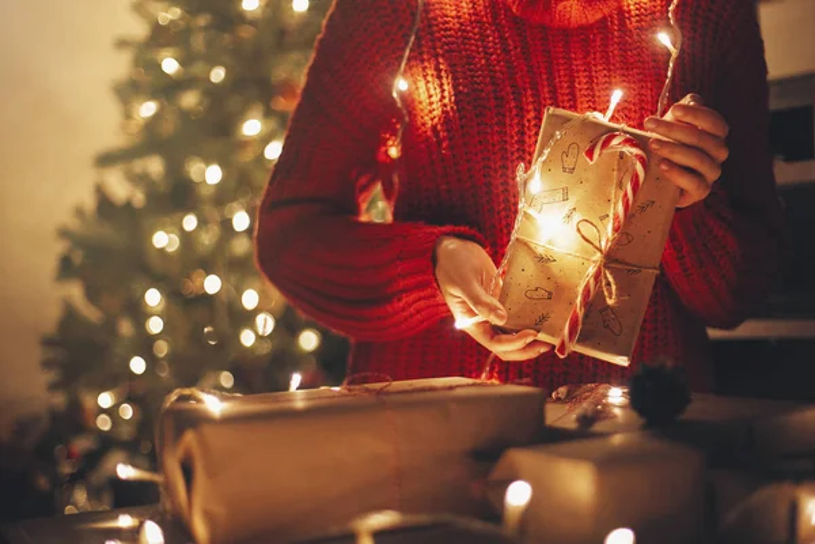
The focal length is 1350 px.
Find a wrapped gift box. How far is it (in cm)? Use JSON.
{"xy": [565, 249], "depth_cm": 112.6}
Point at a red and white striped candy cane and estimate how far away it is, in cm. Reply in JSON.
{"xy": [611, 233], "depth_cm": 110.9}
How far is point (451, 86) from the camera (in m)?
1.311
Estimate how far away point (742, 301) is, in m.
1.329
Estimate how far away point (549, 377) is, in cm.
127.5
